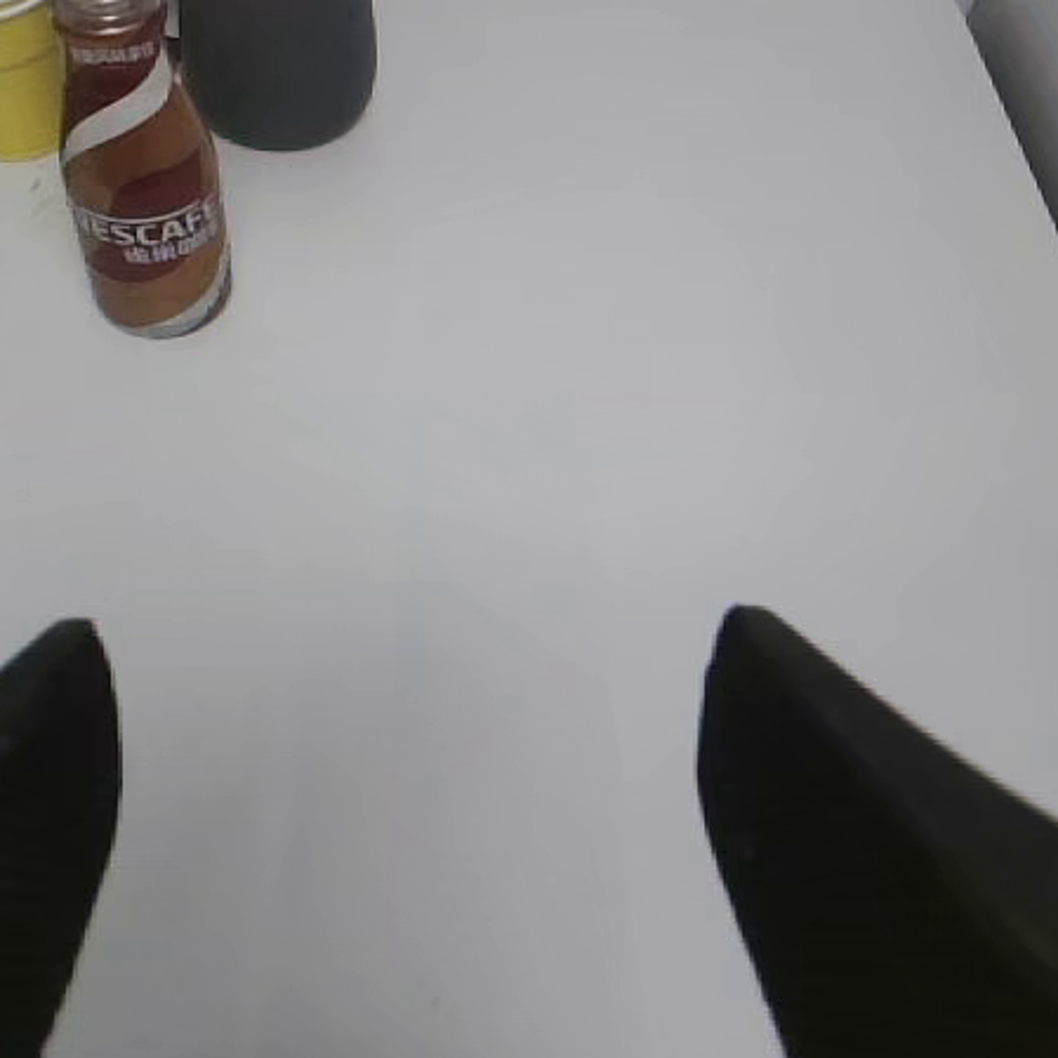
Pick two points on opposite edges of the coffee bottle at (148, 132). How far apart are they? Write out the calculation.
True size ≈ 4.9 cm
Edges: (61, 147), (201, 124)
Apparent size = √((201 - 61)² + (147 - 124)²) = 142 px
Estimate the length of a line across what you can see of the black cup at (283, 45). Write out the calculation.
True size ≈ 8.4 cm
Edges: (182, 45), (375, 45)
Apparent size = 375 - 182 = 193 px
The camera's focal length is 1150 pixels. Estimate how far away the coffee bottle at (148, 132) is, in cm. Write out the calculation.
Distance from the camera = focal length · true size / apparent size = 1150 · 4.9 / 142 = 39.7 cm
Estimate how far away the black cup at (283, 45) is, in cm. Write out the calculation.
Distance from the camera = focal length · true size / apparent size = 1150 · 8.4 / 193 = 50.1 cm
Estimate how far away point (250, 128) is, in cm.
52.0
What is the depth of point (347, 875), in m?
0.338
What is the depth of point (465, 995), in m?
0.321
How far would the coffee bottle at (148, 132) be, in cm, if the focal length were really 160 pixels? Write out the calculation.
Distance from the camera = focal length · true size / apparent size = 160 · 4.9 / 142 = 5.5 cm
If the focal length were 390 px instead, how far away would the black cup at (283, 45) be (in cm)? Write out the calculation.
Distance from the camera = focal length · true size / apparent size = 390 · 8.4 / 193 = 17.0 cm
